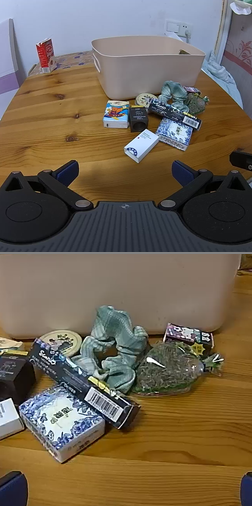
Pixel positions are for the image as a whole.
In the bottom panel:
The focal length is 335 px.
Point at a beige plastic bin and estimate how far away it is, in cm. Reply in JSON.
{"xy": [109, 276], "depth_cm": 31.8}
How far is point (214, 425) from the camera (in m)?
0.30
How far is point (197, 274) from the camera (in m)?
0.33
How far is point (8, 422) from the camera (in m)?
0.27
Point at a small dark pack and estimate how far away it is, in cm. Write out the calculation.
Position in the image: (189, 335)
Opposite edges: (165, 332), (213, 347)
Size in the image = sqrt((213 - 165)^2 + (347 - 332)^2) = 50 px
Real size ≈ 5.4 cm
Depth = focal length * real size / size in the image = 335 * 5.4 / 50 = 36.2 cm
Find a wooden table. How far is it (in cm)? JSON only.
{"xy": [231, 432], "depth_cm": 29.1}
